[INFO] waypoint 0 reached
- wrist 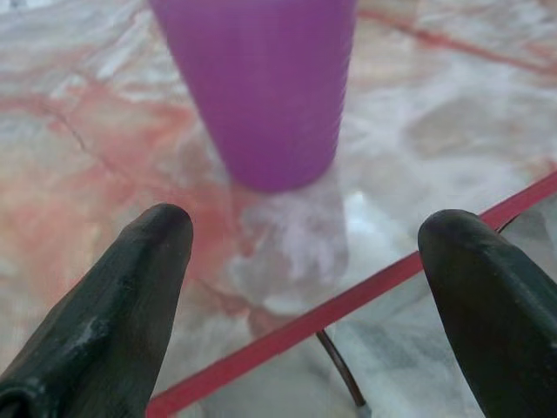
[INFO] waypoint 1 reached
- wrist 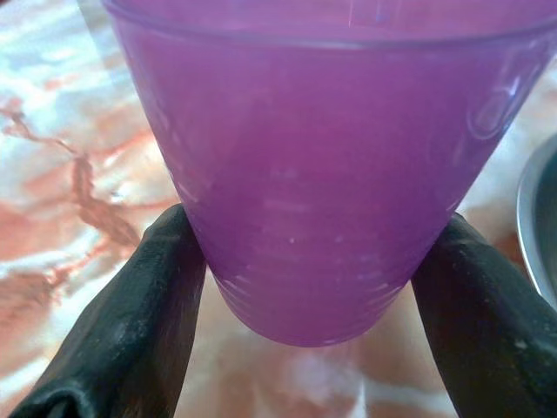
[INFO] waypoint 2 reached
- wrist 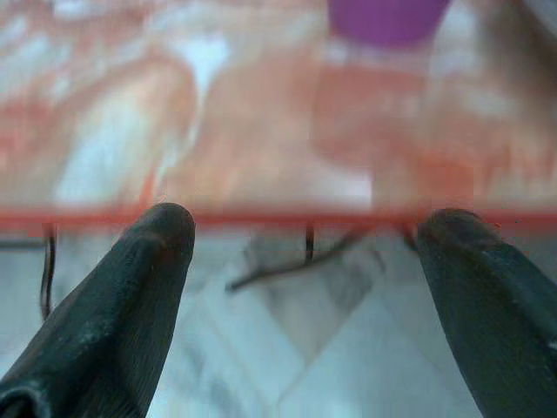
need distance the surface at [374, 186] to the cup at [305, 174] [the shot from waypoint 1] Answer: 0.011 metres
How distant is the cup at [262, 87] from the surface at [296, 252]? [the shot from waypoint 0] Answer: 0.059 metres
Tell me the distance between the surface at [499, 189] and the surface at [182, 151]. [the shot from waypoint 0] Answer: 0.150 metres
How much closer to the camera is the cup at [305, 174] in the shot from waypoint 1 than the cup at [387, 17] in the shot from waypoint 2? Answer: 0.117 metres
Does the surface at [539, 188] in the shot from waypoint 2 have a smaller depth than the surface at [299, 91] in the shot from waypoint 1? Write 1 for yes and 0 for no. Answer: 0
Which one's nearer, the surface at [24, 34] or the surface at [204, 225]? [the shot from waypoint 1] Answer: The surface at [204, 225]
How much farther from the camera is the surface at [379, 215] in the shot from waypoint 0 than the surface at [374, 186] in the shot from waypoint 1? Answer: 0.085 metres
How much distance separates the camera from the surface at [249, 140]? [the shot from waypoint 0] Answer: 0.134 metres
